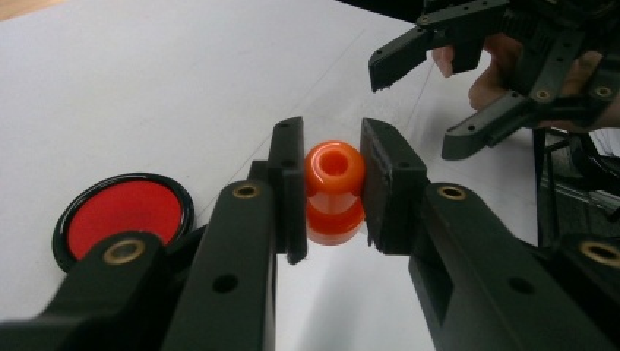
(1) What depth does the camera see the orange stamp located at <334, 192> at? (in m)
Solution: 0.100 m
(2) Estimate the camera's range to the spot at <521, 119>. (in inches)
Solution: 5.9 in
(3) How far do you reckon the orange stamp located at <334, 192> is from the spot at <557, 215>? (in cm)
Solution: 138.4 cm
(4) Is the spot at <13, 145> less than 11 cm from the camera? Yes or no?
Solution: no
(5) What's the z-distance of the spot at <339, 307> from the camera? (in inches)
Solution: 6.5 in
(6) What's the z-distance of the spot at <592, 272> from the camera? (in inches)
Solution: 2.2 in
